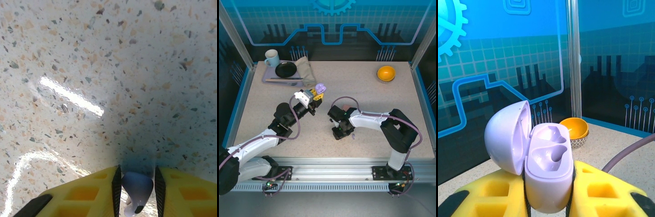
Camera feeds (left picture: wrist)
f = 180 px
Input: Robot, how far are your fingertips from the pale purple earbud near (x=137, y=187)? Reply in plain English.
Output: The distance from the fingertips to the pale purple earbud near (x=137, y=187) is 0.7 cm.
